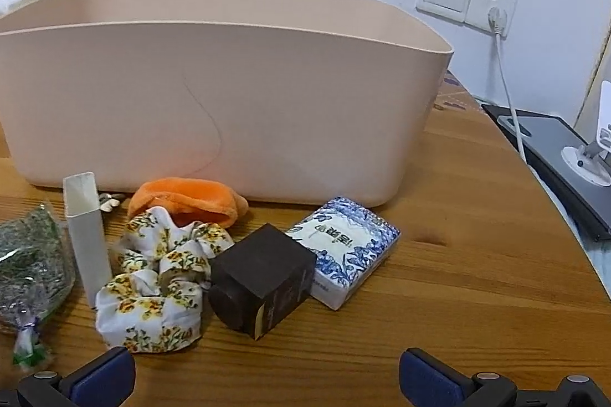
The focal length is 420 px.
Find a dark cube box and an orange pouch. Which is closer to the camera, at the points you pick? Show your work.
Dark cube box: at (265, 279), depth ~ 17.9 cm
Orange pouch: at (187, 196), depth ~ 21.9 cm
Compare the depths: 17.9 < 21.9
Closer: dark cube box
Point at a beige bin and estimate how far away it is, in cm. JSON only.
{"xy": [215, 99], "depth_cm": 20.4}
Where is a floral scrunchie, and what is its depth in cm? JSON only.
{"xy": [159, 290], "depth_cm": 18.7}
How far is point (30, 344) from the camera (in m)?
0.159
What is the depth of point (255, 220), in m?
0.255
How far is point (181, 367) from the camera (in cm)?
17.8
